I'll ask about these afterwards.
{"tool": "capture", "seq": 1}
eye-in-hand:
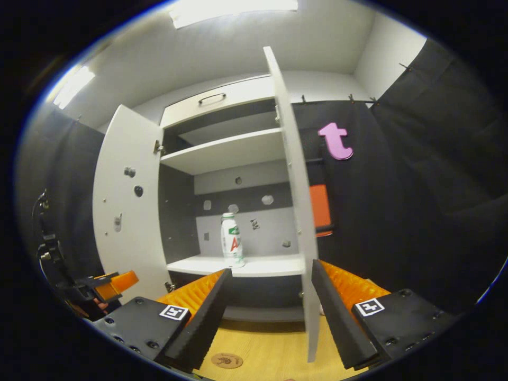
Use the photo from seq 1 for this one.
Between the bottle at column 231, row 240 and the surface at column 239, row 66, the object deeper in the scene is the surface at column 239, row 66.
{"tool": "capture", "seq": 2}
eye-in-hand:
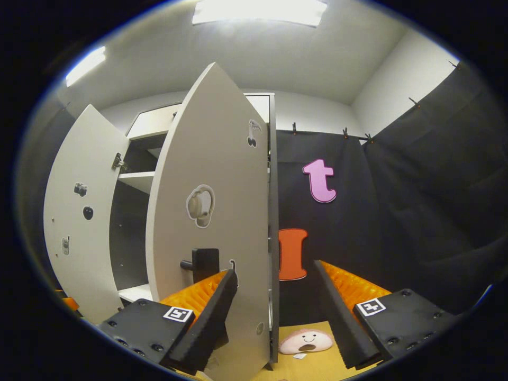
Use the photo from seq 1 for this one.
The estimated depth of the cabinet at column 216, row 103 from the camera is 548 mm.
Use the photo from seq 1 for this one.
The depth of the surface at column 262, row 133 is 488 mm.
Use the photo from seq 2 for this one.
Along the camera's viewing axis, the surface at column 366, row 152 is 960 mm out.
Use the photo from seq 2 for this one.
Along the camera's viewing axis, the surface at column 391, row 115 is 1167 mm out.
